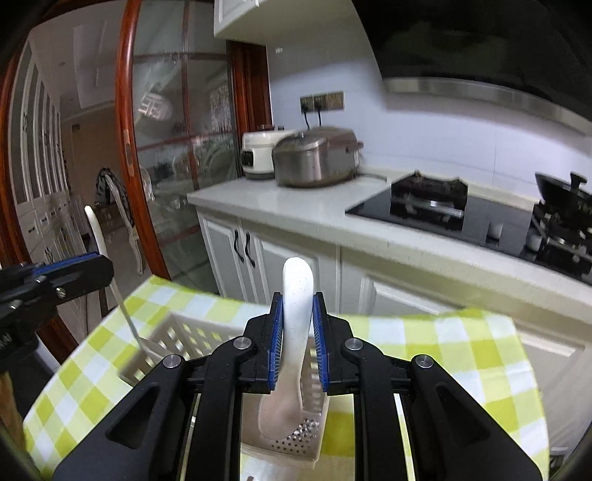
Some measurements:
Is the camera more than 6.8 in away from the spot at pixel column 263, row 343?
No
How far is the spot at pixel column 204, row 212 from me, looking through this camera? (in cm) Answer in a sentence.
Relative to the camera, the spot at pixel column 204, row 212 sits at a depth of 93.6 cm.
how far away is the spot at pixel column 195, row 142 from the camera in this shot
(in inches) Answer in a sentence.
The spot at pixel column 195, row 142 is at a depth of 41.6 in.
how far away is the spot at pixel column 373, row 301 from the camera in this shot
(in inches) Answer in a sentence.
From the viewpoint of this photo, the spot at pixel column 373, row 301 is 19.8 in away.
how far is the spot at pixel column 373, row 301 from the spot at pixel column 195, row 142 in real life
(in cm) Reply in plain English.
Straight-line distance, the spot at pixel column 195, row 142 to the spot at pixel column 373, row 301: 114.4 cm.
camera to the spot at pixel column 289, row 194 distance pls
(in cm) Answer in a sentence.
From the viewpoint of this photo, the spot at pixel column 289, row 194 is 73.5 cm away.
